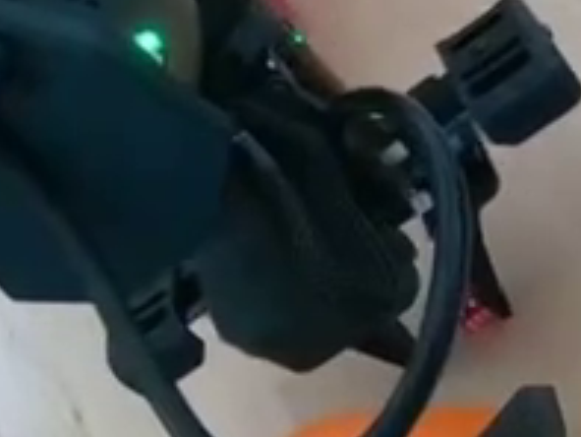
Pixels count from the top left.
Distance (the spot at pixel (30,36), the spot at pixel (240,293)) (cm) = 9.0
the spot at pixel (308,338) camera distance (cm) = 27.0
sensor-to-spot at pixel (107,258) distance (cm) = 22.3
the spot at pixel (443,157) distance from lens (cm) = 23.3
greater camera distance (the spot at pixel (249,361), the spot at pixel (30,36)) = spot at pixel (249,361)
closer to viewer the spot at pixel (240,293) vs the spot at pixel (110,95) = spot at pixel (110,95)
